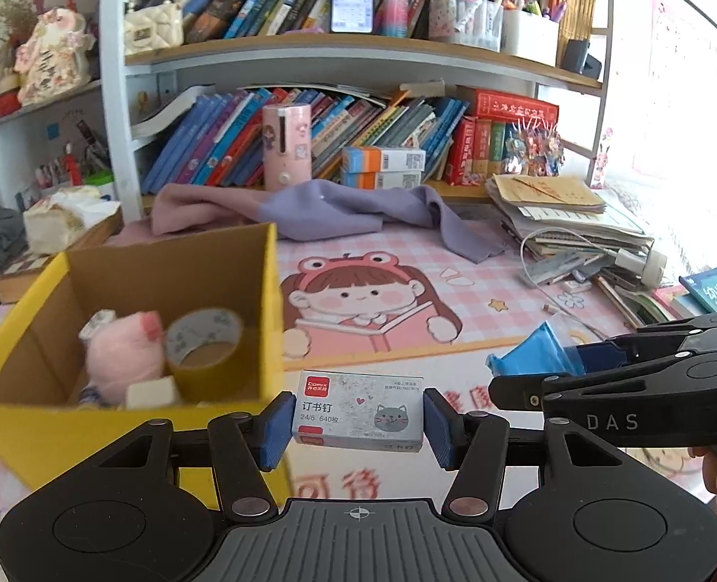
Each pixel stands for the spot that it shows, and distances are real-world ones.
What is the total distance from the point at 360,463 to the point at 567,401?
18.7cm

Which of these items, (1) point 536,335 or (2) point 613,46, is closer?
(1) point 536,335

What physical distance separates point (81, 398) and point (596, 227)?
693mm

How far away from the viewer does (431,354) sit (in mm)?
367

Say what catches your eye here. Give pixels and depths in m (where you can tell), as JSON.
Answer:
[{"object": "purple cloth", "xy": [340, 207], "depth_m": 0.584}, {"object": "yellow cardboard box", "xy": [21, 413]}, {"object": "small grey staple box", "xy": [358, 411], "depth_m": 0.140}, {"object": "pink plush toy", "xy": [123, 350], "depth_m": 0.244}]

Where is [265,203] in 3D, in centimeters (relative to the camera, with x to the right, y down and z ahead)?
(-13.8, -13.1, 53.1)

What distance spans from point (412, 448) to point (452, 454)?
0.042 metres

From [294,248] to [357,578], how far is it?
528 mm

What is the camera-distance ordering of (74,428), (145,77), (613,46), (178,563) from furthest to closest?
1. (145,77)
2. (613,46)
3. (74,428)
4. (178,563)

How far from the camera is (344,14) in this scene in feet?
1.664

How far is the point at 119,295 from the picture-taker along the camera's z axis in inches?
13.06

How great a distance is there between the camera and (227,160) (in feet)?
2.116

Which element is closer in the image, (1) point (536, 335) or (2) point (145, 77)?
(1) point (536, 335)

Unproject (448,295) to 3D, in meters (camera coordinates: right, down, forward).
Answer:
(0.113, 0.005, 0.460)

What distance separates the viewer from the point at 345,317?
16.24 inches

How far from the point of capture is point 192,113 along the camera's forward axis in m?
0.594

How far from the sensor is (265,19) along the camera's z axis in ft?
1.703

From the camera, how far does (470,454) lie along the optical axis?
7.6cm
